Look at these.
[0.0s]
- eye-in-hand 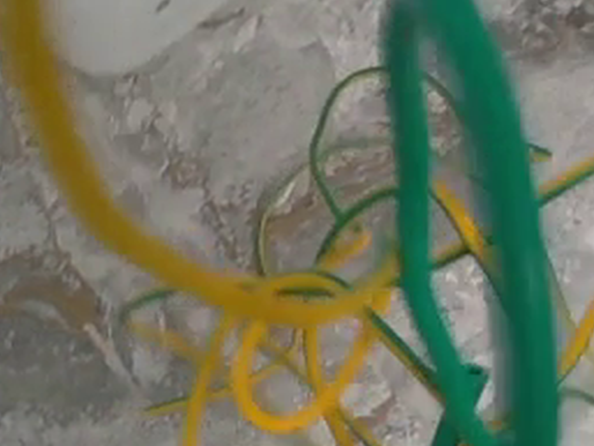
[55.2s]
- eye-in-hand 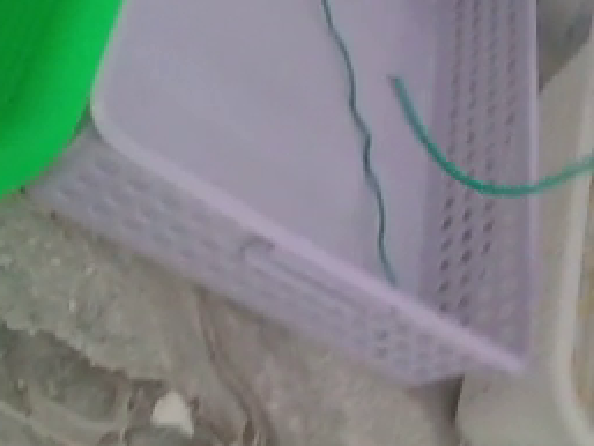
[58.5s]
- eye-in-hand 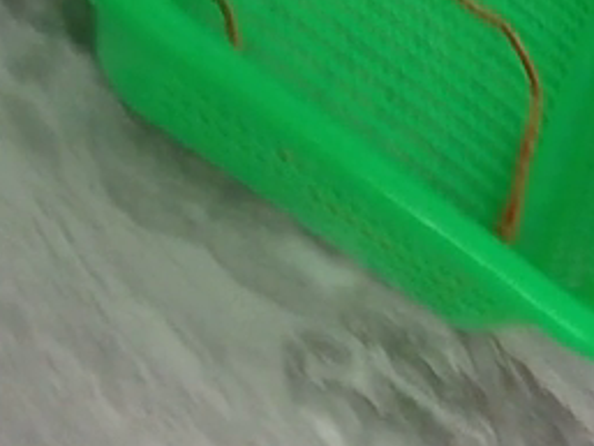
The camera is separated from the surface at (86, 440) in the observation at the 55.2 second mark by 366 mm.
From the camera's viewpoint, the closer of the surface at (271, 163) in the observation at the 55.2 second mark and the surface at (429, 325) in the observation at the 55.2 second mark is the surface at (429, 325) in the observation at the 55.2 second mark.
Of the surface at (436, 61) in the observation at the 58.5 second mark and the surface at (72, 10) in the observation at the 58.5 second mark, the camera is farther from the surface at (436, 61) in the observation at the 58.5 second mark.
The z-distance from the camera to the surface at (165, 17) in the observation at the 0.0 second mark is 248 mm.
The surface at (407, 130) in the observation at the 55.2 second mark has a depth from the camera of 582 mm.
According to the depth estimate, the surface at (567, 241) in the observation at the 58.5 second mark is 374 mm from the camera.
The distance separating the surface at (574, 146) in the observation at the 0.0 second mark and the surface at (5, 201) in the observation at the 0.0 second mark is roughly 162 mm.
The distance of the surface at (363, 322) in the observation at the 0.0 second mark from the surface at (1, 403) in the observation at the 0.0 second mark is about 91 mm.
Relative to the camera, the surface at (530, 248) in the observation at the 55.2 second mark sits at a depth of 480 mm.
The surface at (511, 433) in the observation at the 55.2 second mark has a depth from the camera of 466 mm.
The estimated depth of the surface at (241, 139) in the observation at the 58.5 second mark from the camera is 293 mm.
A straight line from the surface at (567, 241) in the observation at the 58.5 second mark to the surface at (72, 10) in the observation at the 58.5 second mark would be 214 mm long.
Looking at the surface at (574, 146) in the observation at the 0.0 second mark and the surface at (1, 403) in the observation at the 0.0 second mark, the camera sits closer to the surface at (1, 403) in the observation at the 0.0 second mark.
